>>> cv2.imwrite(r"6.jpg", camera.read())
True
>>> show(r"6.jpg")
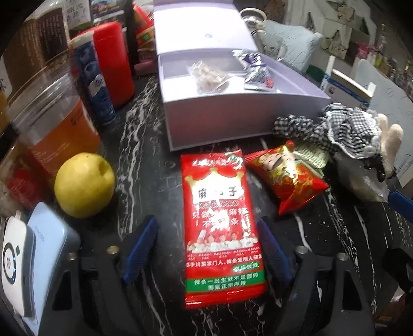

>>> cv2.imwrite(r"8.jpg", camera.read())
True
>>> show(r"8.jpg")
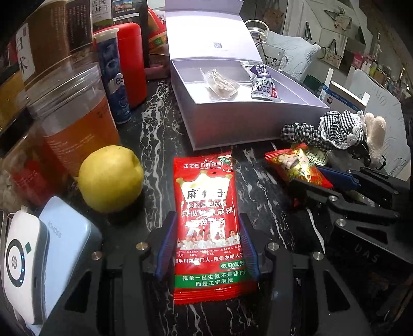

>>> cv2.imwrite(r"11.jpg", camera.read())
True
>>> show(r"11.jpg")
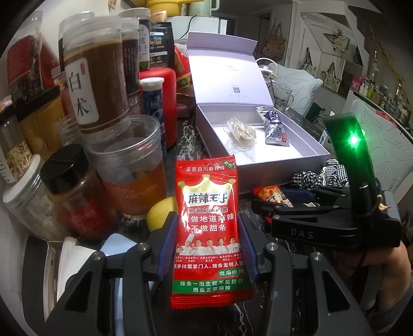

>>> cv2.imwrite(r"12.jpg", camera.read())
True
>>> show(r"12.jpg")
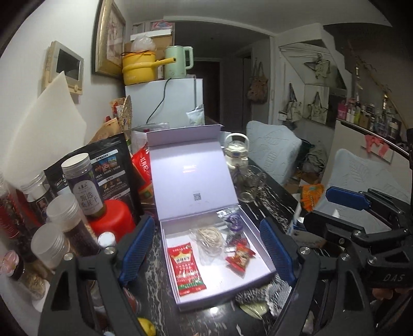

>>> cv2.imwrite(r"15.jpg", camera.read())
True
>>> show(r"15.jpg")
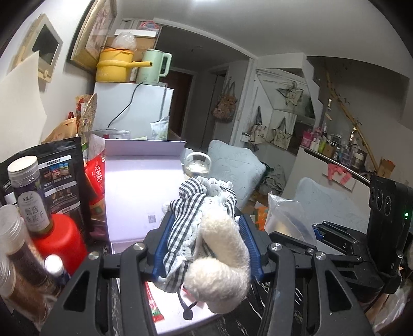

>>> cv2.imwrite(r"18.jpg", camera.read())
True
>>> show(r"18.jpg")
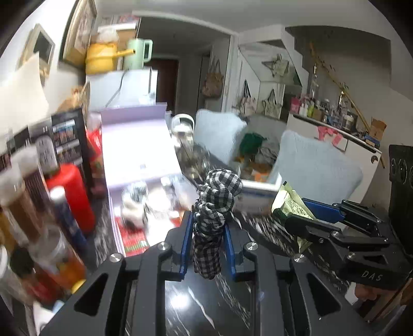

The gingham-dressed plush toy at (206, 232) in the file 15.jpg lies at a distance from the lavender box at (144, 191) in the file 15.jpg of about 14 inches.
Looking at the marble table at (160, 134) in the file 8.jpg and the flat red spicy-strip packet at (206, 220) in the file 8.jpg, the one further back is the marble table.
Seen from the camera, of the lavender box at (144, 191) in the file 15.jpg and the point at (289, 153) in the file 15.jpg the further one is the point at (289, 153) in the file 15.jpg.
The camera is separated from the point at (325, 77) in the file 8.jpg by 55 inches.
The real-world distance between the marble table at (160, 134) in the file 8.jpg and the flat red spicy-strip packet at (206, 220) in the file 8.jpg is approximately 5 inches.
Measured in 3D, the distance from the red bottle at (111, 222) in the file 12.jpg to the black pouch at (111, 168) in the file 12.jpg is 5 inches.
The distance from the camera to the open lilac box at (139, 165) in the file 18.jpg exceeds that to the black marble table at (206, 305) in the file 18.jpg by 9 inches.
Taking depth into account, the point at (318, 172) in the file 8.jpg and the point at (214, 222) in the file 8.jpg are 5 inches apart.
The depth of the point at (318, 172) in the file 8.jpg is 5 inches.
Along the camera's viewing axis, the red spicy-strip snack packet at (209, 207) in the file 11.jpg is 5 inches out.
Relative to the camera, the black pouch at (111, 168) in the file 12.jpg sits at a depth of 13 inches.
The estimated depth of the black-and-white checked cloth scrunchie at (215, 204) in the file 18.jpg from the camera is 4 inches.
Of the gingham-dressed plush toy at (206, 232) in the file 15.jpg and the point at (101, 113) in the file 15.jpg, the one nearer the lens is the gingham-dressed plush toy at (206, 232) in the file 15.jpg.
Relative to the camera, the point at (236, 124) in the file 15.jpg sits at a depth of 79 inches.
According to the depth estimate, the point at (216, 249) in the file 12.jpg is 14 inches from the camera.
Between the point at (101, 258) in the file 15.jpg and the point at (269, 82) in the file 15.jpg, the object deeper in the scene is the point at (269, 82) in the file 15.jpg.
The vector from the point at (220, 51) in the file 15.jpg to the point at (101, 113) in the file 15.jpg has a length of 75 inches.
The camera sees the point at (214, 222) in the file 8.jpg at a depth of 5 inches.
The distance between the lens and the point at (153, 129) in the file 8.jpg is 8 inches.
